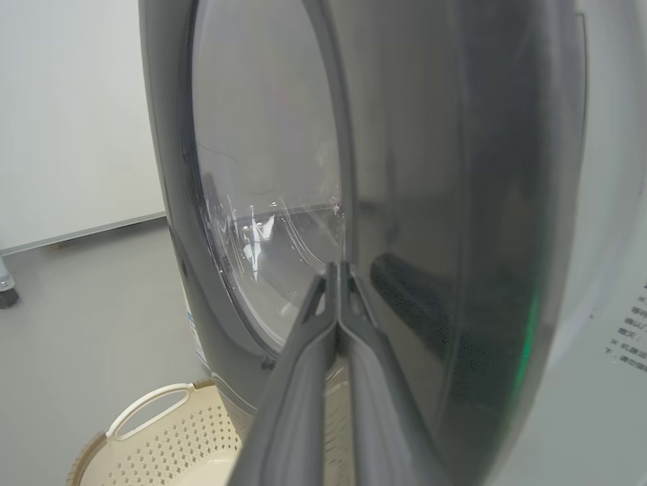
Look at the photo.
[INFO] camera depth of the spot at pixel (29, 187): 84 cm
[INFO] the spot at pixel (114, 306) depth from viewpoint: 79 cm
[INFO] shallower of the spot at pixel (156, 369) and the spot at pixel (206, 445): the spot at pixel (206, 445)
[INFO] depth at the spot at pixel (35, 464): 44 cm
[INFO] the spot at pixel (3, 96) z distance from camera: 79 cm
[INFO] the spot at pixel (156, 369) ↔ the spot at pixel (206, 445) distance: 27 cm
